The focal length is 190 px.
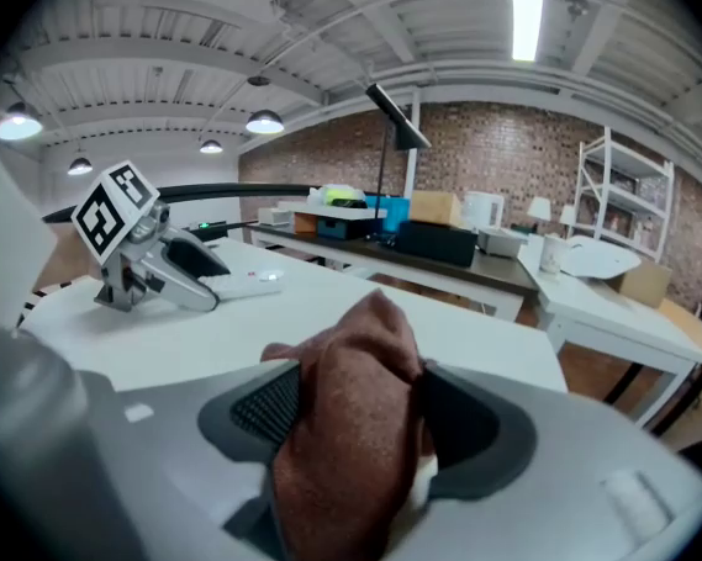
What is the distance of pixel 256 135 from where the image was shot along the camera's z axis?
4172 millimetres

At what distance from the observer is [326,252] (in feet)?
2.04

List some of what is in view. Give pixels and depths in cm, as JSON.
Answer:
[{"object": "rust-brown cloth", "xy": [351, 386], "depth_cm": 7.1}]

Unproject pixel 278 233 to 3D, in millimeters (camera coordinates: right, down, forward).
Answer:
(-310, -197, 750)

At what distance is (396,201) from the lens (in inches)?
29.38

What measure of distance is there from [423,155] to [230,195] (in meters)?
2.41

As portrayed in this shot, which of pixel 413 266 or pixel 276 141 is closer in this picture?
pixel 413 266

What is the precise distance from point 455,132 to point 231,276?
2.85 metres

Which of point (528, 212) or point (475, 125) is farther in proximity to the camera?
point (475, 125)

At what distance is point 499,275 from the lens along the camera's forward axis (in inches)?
14.09

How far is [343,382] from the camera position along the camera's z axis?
0.07 m

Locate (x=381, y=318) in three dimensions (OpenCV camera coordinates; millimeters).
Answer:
(17, 21, 102)

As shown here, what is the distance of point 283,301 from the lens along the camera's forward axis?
0.23 meters

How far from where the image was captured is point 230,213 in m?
5.39

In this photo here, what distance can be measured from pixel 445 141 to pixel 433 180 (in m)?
0.56

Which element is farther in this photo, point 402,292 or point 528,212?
point 528,212

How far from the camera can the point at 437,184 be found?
84.77 inches

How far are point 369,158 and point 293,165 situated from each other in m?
1.96
